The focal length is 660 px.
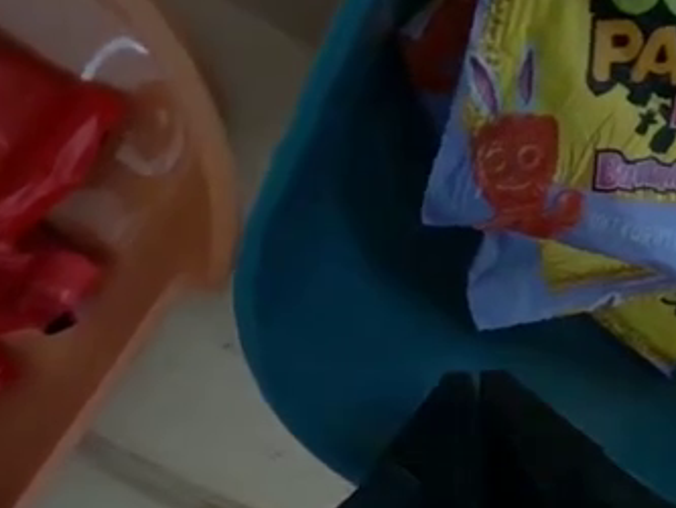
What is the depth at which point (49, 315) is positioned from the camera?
0.529ft

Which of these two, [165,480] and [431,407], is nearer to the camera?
[431,407]

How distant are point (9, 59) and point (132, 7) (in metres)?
0.029

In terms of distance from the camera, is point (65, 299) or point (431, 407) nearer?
point (431, 407)

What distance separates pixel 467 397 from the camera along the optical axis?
90 millimetres

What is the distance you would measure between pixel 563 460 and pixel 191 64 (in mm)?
121

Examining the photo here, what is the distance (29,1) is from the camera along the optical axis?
154mm

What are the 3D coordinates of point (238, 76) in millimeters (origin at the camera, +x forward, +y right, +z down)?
(157, -23, -41)

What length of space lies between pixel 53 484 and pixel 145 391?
0.043 m

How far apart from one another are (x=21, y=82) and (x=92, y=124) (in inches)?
0.66

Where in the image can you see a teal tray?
(348, 322)

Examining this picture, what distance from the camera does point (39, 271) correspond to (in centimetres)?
15.8

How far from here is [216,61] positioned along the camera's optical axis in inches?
6.15

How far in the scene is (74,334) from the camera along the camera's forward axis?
17.3 cm

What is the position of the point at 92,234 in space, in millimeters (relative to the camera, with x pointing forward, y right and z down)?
(170, -61, -5)

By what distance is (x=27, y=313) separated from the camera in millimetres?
159

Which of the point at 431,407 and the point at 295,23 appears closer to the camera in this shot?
the point at 431,407

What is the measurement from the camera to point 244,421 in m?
0.188
